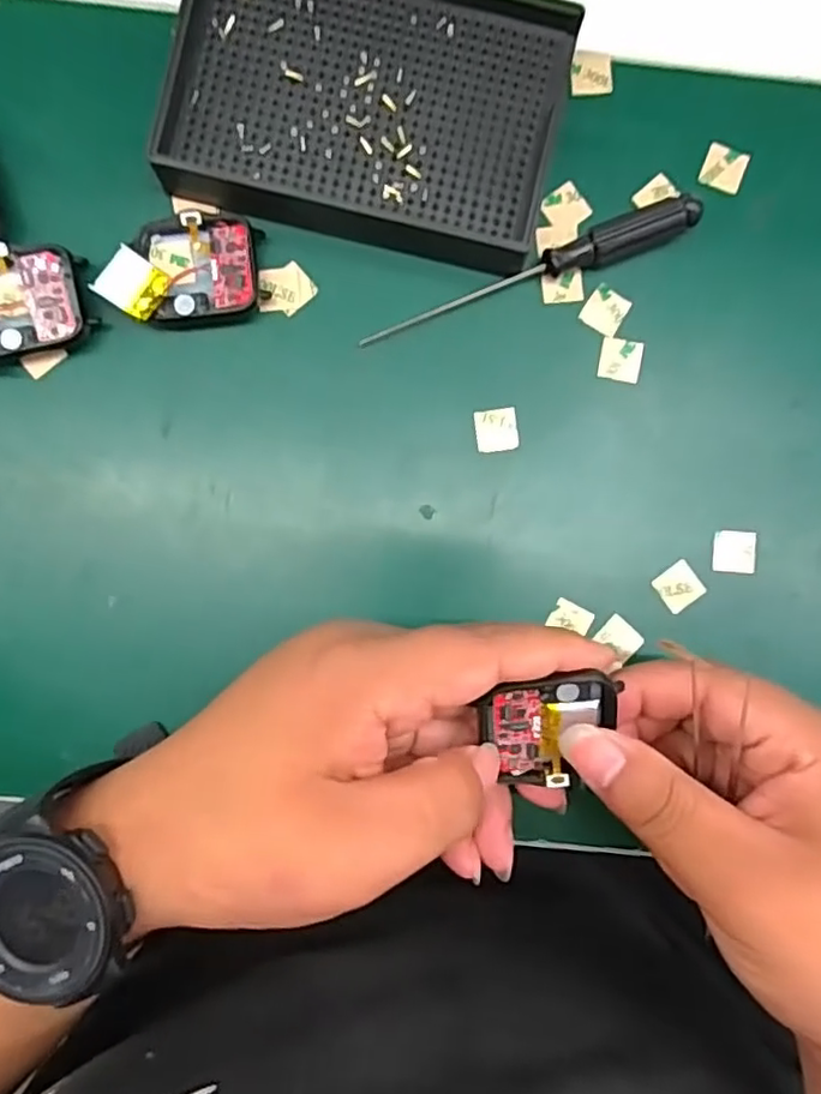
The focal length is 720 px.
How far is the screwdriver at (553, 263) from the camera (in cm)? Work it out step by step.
Edge pixels: (359, 344), (702, 204)
Real span across the line of sight ≈ 13.6 cm
Apparent span = √((702 - 359)² + (344 - 204)²) = 370 px
Depth = focal length · real span / apparent span = 720 · 13.6 / 370 = 26.5 cm
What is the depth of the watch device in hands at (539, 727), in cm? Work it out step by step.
Edge pixels: (476, 724), (617, 724)
Real span across the line of sight ≈ 4.4 cm
Apparent span = 617 - 476 = 141 px
Depth = focal length · real span / apparent span = 720 · 4.4 / 141 = 22.5 cm
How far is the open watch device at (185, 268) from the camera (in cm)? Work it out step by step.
Edge pixels: (89, 288), (259, 286)
Real span across the line of sight ≈ 6.1 cm
Apparent span = √((259 - 89)² + (288 - 286)²) = 170 px
Depth = focal length · real span / apparent span = 720 · 6.1 / 170 = 25.8 cm
